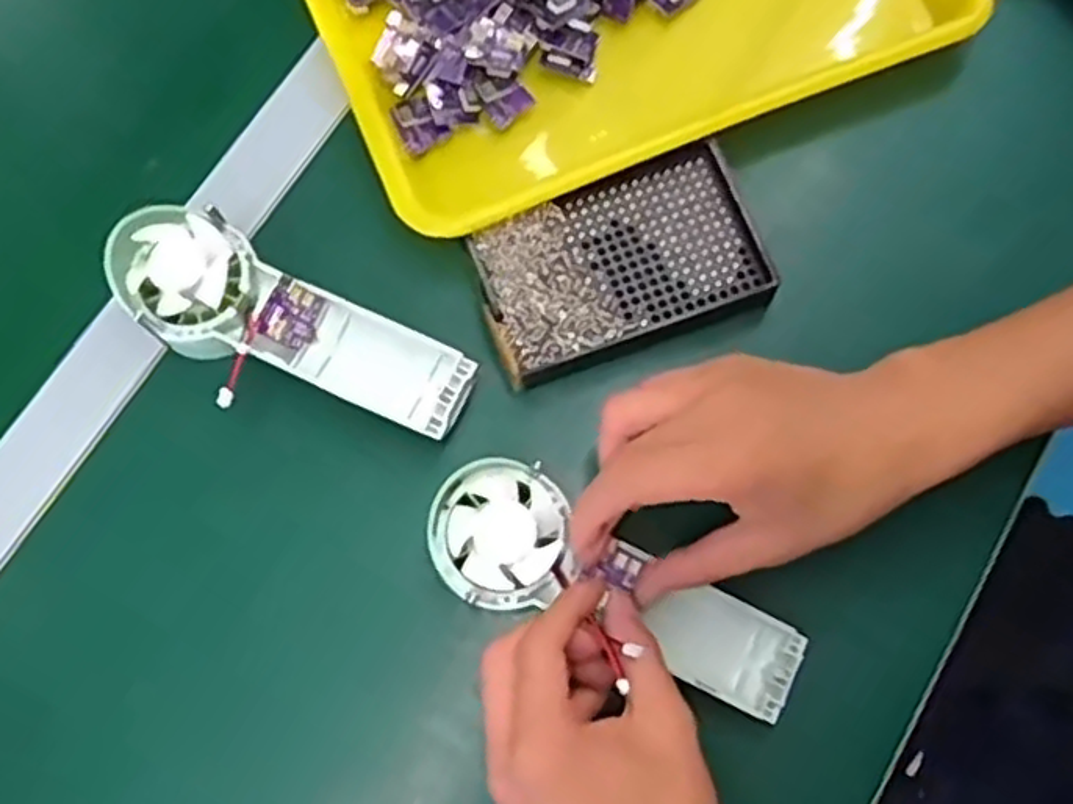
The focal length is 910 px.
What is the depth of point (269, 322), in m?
0.414
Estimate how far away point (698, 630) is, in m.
0.391
